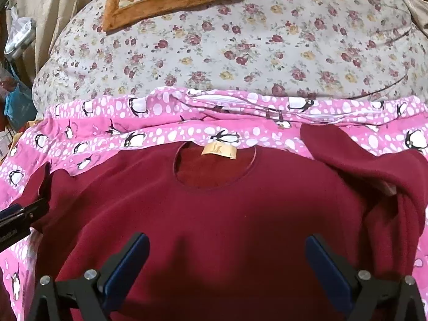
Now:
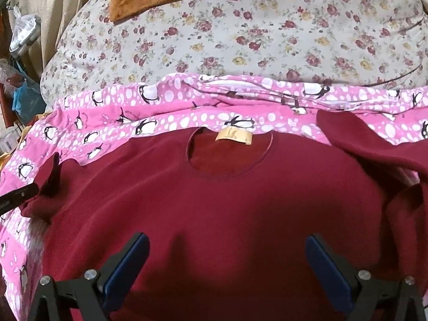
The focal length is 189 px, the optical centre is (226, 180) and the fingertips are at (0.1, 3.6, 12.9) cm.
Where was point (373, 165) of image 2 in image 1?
[354, 177]
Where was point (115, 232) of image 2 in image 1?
[109, 241]
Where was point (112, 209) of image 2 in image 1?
[104, 220]
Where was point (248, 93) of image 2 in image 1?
[234, 107]
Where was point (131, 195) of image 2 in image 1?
[121, 207]
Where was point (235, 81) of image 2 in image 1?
[221, 96]
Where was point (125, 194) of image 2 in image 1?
[115, 206]
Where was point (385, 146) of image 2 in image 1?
[366, 159]
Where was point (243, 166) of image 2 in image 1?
[228, 179]
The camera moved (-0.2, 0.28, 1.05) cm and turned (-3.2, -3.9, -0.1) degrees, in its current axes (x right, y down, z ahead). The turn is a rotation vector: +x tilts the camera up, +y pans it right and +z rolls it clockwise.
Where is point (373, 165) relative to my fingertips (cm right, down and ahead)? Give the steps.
Same point in image 1: (354, 177)
Lens distortion: too large to triangulate
Depth ≈ 14.9 cm
Right of the camera ≈ 15.2 cm
Down from the camera ≈ -1.5 cm
Offset = (right, down, depth) − fingertips = (15.2, -1.5, 14.9) − (0.1, 3.6, 12.9) = (15.1, -5.1, 2.0) cm
Would the fingertips close on that exact spot? no
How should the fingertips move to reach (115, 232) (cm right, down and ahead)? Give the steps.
Same point in image 1: (109, 241)
Lens distortion: too large to triangulate
Depth ≈ 14.5 cm
Right of the camera ≈ -10.0 cm
Down from the camera ≈ 4.7 cm
Offset = (right, down, depth) − fingertips = (-10.0, 4.7, 14.5) − (0.1, 3.6, 12.9) = (-10.1, 1.1, 1.6) cm
Would the fingertips close on that exact spot? no
